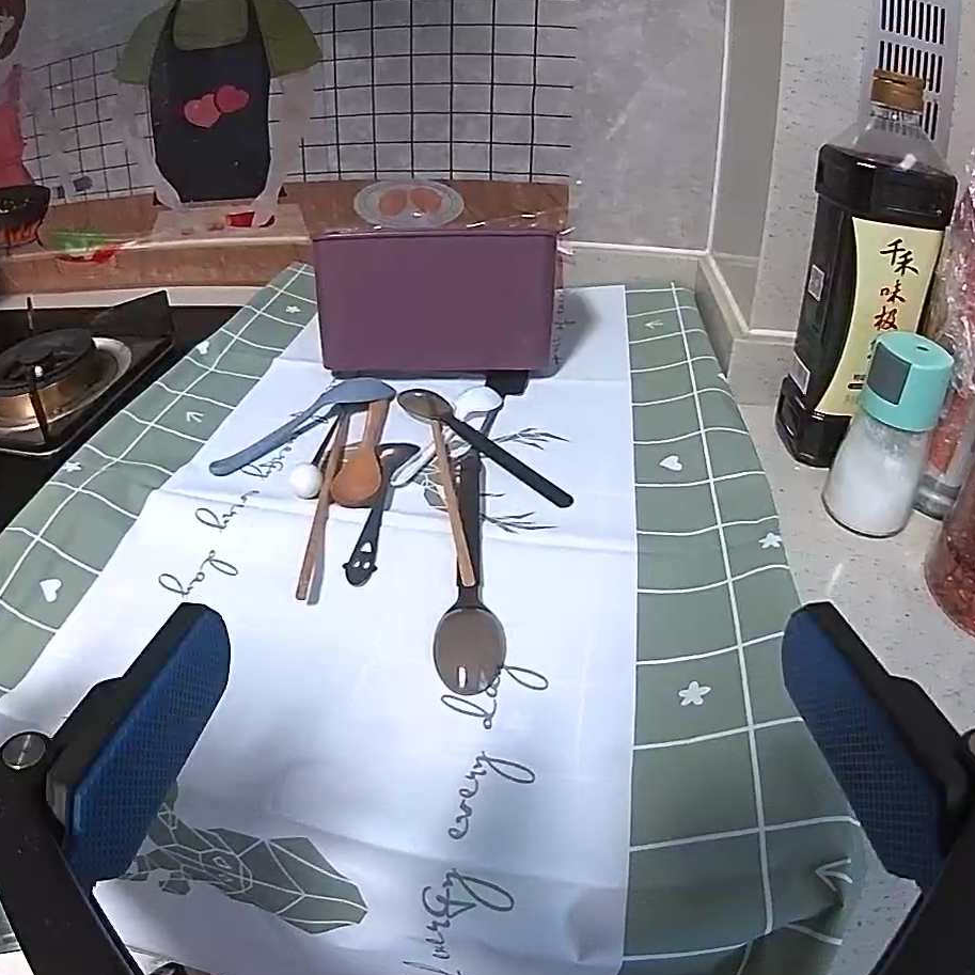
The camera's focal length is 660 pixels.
Q: To push the cartoon couple cooking at (209, 53) off the farther of the photo's left and right edges, which side of it do I poke, right or left?
A: left
Q: If the cartoon couple cooking at (209, 53) had to be moved to sit on the centre marker, should it go left or right?
A: right
